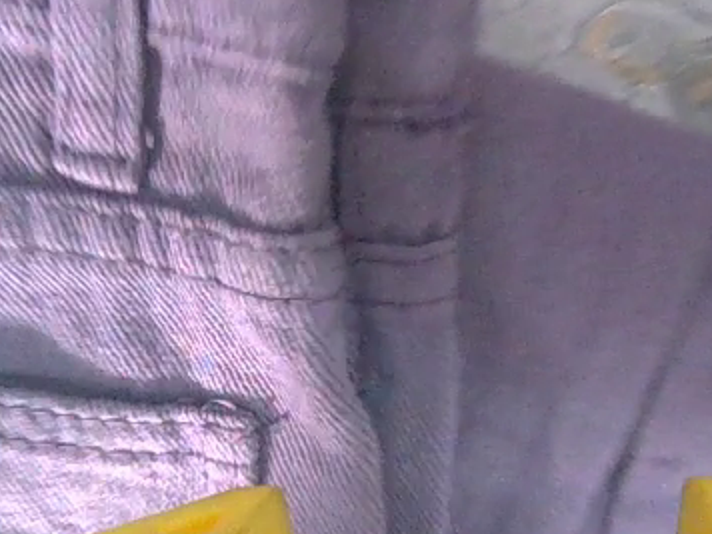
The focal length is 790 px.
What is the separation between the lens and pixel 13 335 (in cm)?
14.0

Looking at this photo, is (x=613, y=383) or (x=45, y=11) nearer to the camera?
(x=45, y=11)

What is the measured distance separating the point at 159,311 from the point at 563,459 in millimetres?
79

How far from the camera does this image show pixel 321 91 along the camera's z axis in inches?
4.85

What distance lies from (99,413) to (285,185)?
2.04 inches

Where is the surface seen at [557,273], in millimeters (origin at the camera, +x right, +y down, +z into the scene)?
(36, 1, 137)

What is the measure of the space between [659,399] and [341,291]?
0.204ft

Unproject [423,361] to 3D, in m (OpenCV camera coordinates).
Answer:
(0.012, 0.016, 0.136)

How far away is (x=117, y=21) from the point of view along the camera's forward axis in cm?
12.1

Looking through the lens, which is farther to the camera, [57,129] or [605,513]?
[605,513]

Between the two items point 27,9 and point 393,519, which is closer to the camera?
point 27,9

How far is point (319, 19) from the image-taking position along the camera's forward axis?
0.386 feet

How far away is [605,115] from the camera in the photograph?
13.5 centimetres

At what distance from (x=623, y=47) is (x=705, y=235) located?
0.142ft

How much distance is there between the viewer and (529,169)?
0.134 m

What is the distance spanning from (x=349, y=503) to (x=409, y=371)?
0.025 metres

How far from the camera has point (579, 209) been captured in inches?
5.33

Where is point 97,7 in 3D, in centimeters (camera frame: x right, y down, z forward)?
(-3.8, -3.9, 12.1)

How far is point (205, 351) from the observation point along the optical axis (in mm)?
138

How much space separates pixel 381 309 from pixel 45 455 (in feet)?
0.205

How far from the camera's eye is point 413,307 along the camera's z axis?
134mm
